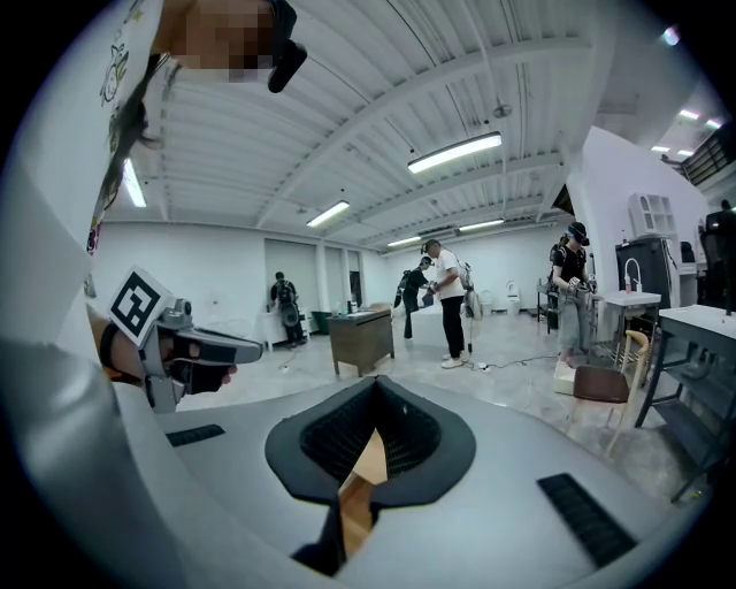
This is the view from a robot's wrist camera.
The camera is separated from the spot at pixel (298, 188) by 2.59 m.
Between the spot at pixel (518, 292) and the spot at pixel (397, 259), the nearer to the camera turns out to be the spot at pixel (518, 292).
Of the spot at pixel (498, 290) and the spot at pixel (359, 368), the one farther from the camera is the spot at pixel (498, 290).
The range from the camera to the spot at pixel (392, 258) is 6.01 m.
